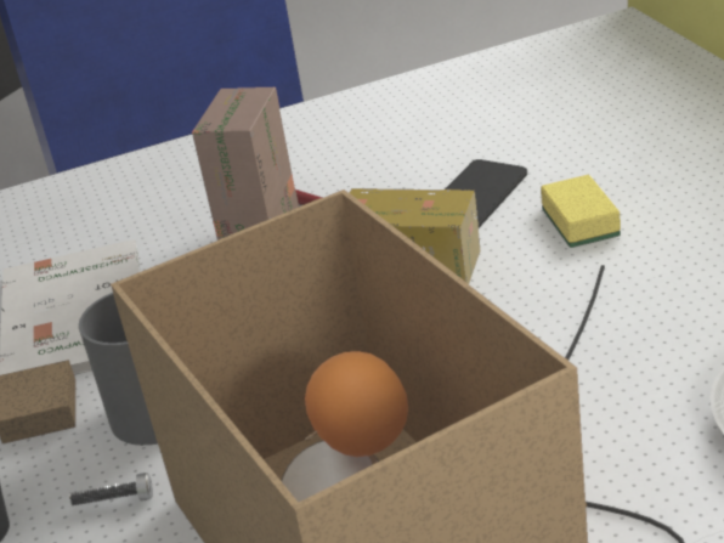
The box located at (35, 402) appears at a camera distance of 118cm.
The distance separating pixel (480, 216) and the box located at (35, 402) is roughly 50cm.
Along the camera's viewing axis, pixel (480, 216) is 137cm out.
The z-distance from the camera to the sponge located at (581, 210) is 131cm.
